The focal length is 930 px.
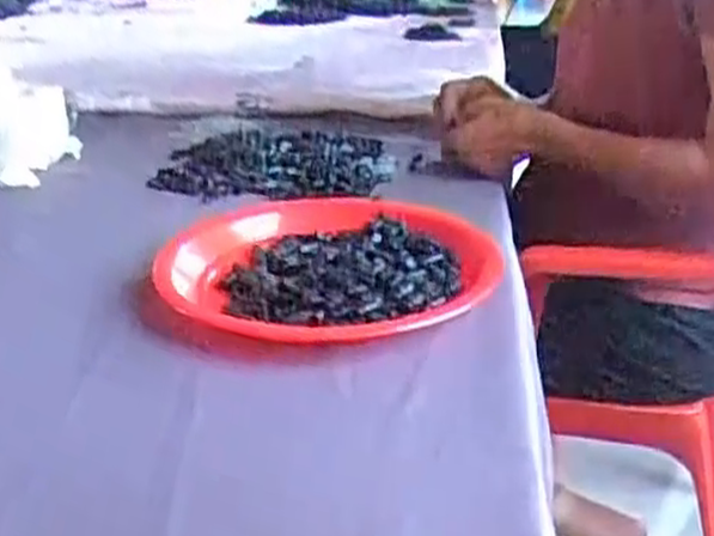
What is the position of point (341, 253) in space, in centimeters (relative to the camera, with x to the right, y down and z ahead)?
(-1.3, -1.2, 75.0)

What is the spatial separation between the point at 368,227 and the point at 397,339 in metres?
0.196

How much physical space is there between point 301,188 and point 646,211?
14.90 inches

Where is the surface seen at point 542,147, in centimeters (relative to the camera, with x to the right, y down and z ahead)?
(18.5, -12.0, 94.3)

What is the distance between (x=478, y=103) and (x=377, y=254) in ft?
0.962

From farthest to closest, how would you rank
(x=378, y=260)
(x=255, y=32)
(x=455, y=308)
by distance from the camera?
1. (x=255, y=32)
2. (x=378, y=260)
3. (x=455, y=308)

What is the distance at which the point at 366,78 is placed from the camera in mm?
2017

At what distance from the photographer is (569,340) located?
3.011ft

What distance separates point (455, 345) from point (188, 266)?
0.690ft

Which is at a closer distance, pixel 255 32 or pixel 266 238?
pixel 266 238

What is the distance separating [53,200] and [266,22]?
1.304 meters

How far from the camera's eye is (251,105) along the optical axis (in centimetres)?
129.8

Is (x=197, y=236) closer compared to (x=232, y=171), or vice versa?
(x=197, y=236)

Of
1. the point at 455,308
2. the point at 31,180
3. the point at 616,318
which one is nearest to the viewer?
the point at 455,308

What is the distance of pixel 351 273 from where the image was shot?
2.340 ft

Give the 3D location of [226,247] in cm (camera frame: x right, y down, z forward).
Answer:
(-10.6, -1.7, 75.7)

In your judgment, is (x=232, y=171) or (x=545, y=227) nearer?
(x=232, y=171)

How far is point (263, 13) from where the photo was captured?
2238 millimetres

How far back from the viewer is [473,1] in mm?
2081

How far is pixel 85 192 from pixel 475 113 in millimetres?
426

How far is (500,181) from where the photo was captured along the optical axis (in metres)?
0.969

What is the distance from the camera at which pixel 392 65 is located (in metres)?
1.956

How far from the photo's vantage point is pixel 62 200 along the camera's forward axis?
100.6 centimetres
